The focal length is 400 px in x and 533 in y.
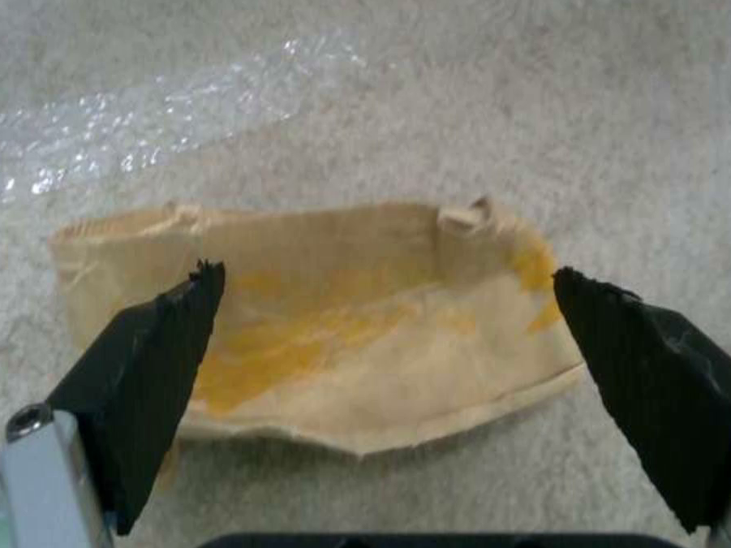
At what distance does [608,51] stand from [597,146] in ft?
0.234

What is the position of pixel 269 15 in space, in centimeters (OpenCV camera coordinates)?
(-6.2, -12.5, 25.3)

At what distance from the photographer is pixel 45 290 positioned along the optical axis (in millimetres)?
175

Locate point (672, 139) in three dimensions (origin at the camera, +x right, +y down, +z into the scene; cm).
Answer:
(19.3, -6.4, 25.1)

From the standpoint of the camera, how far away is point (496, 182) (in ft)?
0.737

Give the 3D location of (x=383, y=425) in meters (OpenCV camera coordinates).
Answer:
(0.007, 0.047, 0.162)

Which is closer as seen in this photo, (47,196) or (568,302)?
(568,302)

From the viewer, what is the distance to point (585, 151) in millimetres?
240

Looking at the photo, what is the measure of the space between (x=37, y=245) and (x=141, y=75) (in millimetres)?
90

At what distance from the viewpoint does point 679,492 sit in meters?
0.080

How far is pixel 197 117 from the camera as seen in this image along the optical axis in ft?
0.715

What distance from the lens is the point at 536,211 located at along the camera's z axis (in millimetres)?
220

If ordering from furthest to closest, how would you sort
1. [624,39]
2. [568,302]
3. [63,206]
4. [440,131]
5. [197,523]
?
1. [624,39]
2. [440,131]
3. [63,206]
4. [197,523]
5. [568,302]

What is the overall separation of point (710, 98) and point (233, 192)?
312 millimetres

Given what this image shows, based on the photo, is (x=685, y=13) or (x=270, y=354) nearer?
(x=270, y=354)

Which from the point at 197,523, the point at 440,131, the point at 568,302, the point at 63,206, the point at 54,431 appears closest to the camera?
the point at 54,431

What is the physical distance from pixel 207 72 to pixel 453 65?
0.151 m

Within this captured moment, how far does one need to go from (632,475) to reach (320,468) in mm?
136

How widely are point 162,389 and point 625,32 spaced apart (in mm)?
338

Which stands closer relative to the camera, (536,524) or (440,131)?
(536,524)

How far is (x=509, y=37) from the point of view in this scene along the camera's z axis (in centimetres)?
27.0

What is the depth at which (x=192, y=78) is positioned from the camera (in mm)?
227

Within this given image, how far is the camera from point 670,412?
0.268ft
